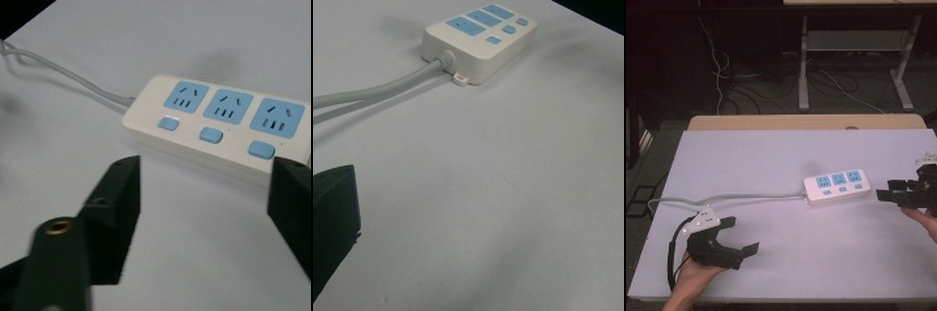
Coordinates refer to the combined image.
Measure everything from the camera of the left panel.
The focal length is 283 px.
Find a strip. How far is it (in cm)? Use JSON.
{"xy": [223, 127], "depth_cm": 22.9}
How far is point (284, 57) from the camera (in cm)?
29.1
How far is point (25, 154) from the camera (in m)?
0.324
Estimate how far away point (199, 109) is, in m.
0.247
